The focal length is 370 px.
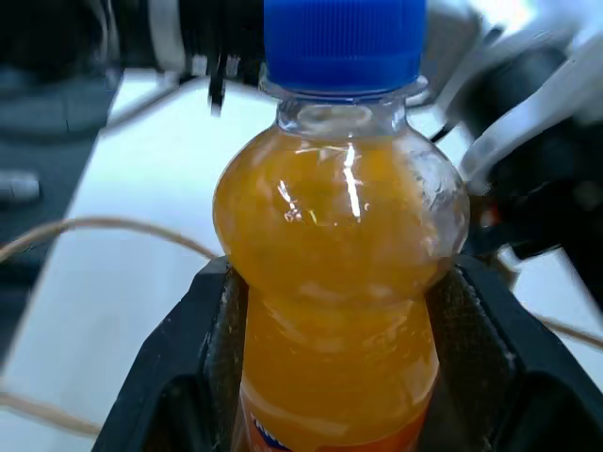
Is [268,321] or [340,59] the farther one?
[268,321]

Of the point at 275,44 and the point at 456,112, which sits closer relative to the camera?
the point at 275,44

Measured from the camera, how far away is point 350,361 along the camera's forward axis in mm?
85

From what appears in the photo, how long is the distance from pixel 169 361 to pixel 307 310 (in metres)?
0.030

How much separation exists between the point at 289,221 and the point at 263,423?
0.201ft

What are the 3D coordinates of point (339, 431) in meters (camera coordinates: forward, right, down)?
(0.092, 0.011, 0.051)

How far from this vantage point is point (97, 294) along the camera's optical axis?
25.7 cm

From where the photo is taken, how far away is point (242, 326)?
87 mm

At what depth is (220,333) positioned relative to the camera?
6.8cm

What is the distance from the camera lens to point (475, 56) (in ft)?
0.509

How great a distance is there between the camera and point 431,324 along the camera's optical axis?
91 mm

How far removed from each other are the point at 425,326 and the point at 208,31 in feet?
0.537

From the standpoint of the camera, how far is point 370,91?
0.066 meters

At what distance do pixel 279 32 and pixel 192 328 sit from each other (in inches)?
2.15

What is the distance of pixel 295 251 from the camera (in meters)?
0.072

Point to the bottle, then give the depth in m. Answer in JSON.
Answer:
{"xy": [339, 283], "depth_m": 0.073}

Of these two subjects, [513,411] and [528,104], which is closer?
[513,411]

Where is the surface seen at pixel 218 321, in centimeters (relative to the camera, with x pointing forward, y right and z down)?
(6.9, -1.5, 1.8)
